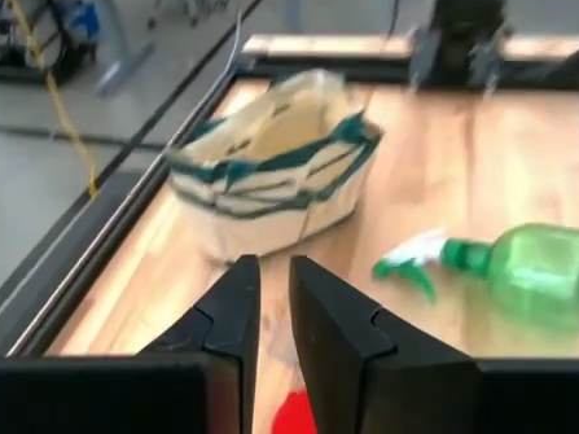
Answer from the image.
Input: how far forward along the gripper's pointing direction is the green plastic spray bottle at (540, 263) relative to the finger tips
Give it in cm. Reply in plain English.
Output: Moving straight along its axis, the tool tip reaches the level of the green plastic spray bottle at (540, 263) after 20.7cm.
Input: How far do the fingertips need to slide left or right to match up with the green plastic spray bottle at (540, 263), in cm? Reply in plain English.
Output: Lining my fingers up with the green plastic spray bottle at (540, 263) takes a sideways move of 23.7cm to the right.
